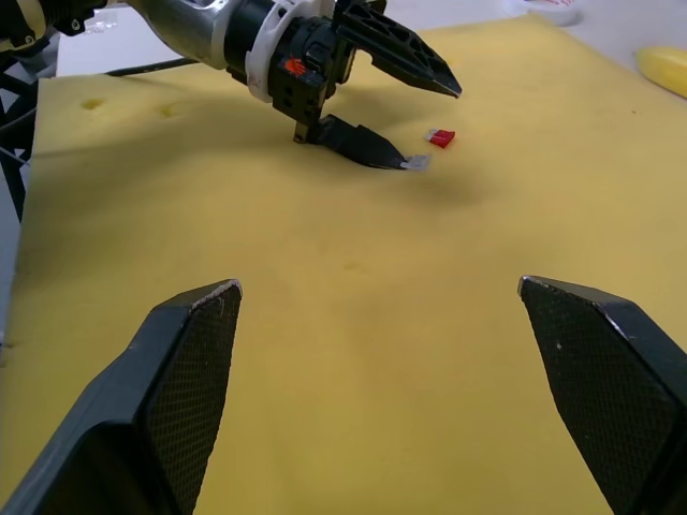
| the surface at (326, 132) camera range | 301 millimetres |
| shallower of the surface at (147, 352) and the surface at (25, 197) | The surface at (147, 352) |
| distance from the surface at (184, 486) to the surface at (25, 197) | 287 millimetres |
| the surface at (164, 377) depth (from camera) | 62 millimetres |
